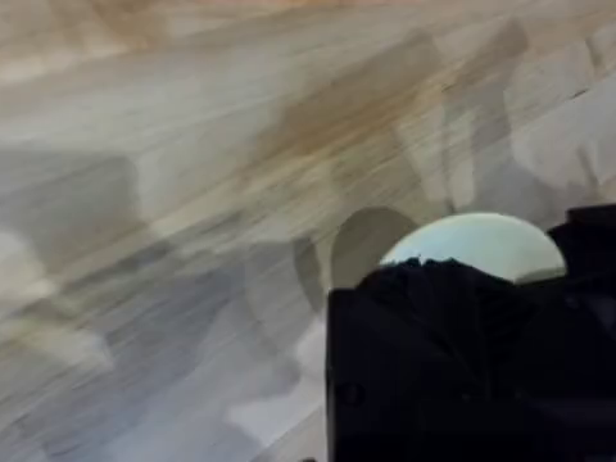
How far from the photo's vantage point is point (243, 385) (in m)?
0.268

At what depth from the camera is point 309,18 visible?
0.953 feet

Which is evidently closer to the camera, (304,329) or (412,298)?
(412,298)

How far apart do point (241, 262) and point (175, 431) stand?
0.097m

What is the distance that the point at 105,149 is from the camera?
232mm

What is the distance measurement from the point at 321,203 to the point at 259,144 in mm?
54

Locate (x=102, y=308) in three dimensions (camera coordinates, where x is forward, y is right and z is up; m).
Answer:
(0.232, -0.102, -0.038)

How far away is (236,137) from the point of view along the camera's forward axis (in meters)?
0.267

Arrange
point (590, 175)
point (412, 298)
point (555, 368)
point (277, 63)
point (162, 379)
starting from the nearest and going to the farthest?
point (555, 368) → point (412, 298) → point (162, 379) → point (277, 63) → point (590, 175)

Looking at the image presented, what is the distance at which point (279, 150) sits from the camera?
0.919 feet

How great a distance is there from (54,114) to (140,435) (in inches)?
6.48

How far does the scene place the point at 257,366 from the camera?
0.273 m

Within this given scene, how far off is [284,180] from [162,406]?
0.142 m

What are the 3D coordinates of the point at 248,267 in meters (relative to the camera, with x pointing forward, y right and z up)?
(0.270, -0.034, -0.021)

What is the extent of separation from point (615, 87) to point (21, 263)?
21.01 inches

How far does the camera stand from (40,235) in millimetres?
219

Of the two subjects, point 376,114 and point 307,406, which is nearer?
point 307,406

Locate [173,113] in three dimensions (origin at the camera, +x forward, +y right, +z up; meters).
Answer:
(0.249, -0.071, 0.062)

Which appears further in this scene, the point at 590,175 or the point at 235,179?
the point at 590,175

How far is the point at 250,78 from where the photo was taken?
0.271 meters

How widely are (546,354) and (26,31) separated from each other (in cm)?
24.9

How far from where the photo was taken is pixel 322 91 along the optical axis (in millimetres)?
295

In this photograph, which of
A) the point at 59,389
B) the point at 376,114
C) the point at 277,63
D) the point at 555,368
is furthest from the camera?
the point at 376,114
